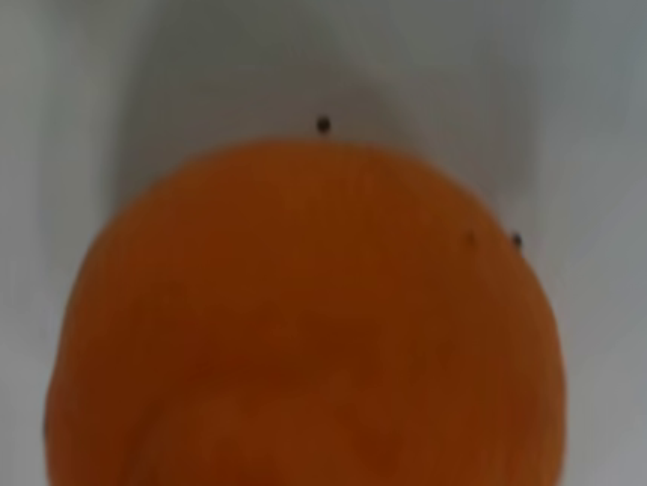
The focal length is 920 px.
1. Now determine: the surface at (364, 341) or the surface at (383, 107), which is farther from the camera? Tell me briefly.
The surface at (383, 107) is deeper.
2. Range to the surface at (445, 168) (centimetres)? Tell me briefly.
The camera is 16.6 cm from the surface at (445, 168).
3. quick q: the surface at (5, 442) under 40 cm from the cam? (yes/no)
Yes
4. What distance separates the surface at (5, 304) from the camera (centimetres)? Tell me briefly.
Roughly 17.7 cm.
